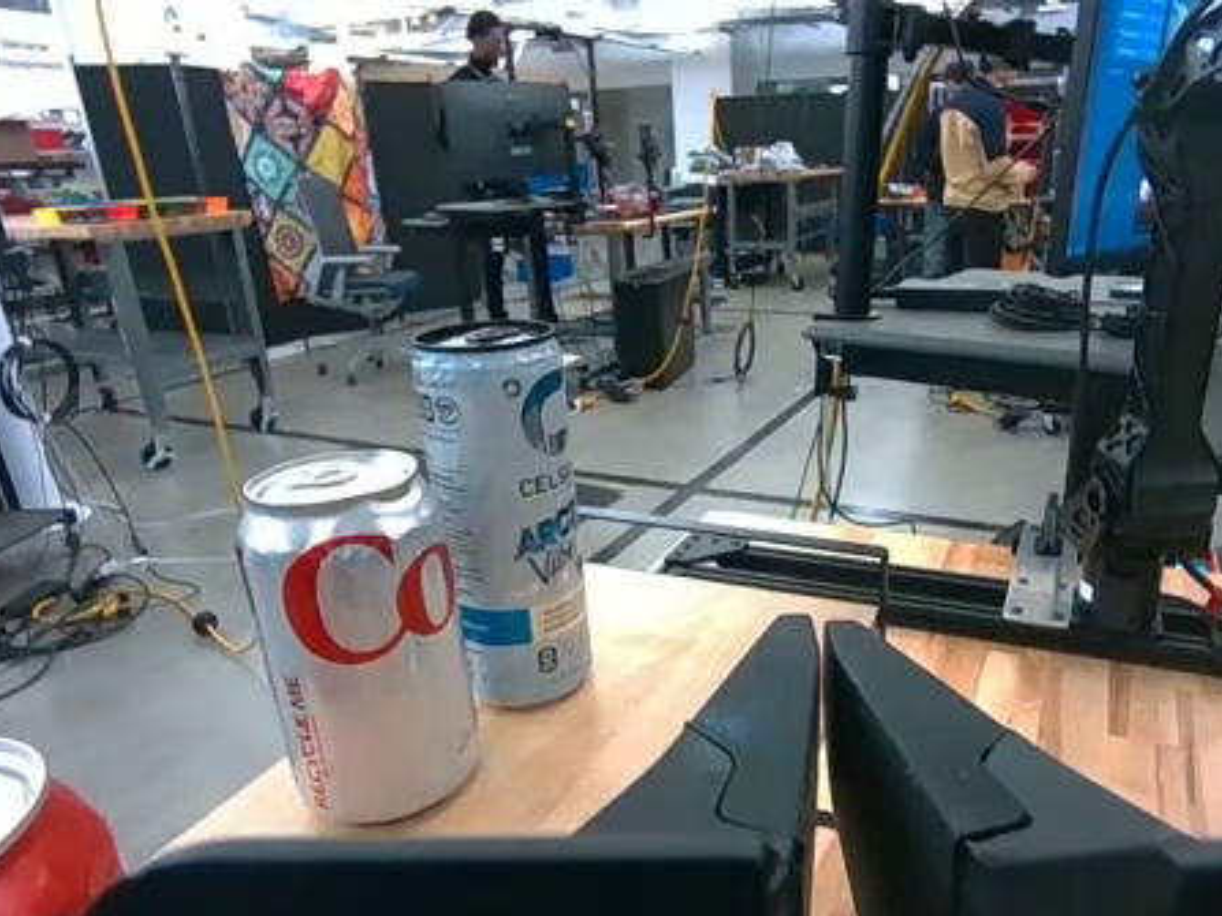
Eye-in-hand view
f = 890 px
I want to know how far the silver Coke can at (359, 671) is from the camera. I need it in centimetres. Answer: Around 28.0 centimetres.
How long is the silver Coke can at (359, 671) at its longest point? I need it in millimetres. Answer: It's 128 millimetres long.
